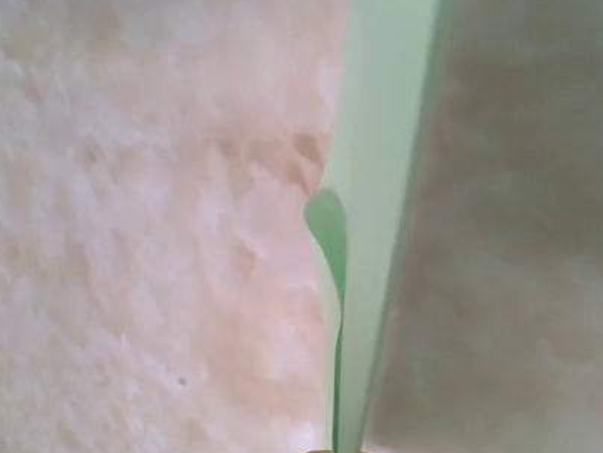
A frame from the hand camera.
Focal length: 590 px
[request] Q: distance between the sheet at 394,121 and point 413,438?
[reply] about 90 mm
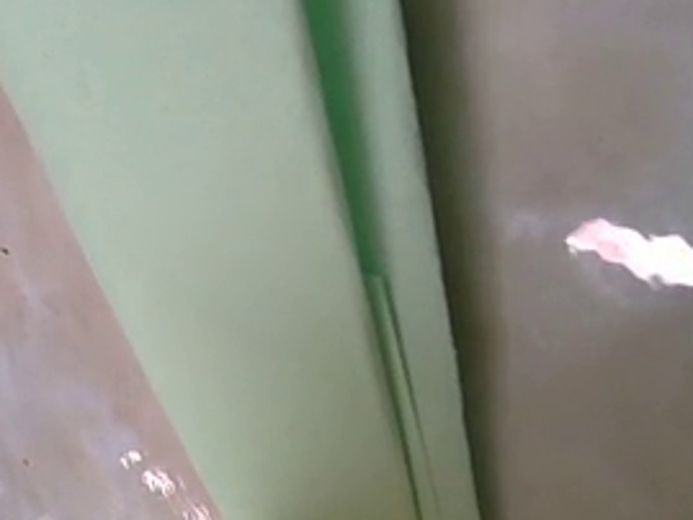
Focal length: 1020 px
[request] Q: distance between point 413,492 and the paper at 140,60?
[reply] about 40 mm
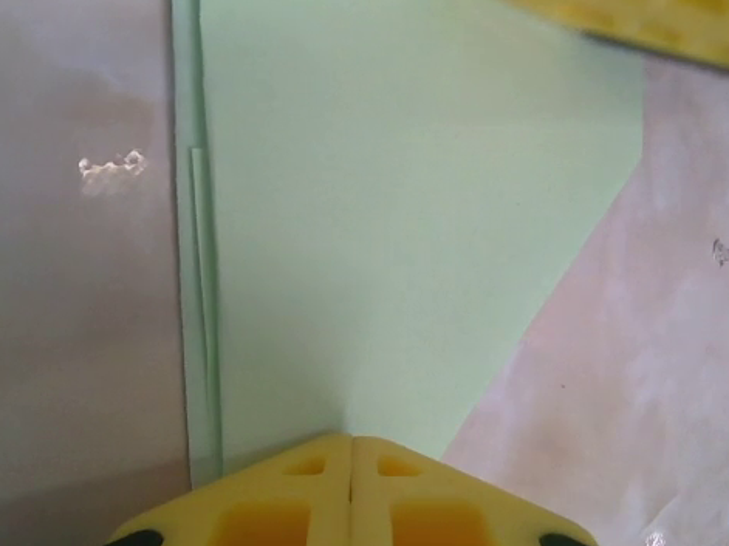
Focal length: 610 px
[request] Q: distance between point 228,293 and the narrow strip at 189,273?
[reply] about 6 mm
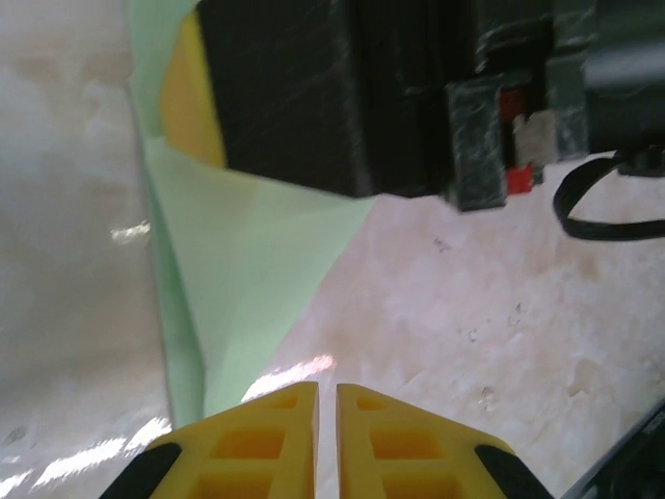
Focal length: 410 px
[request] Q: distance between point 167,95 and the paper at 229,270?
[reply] about 63 mm
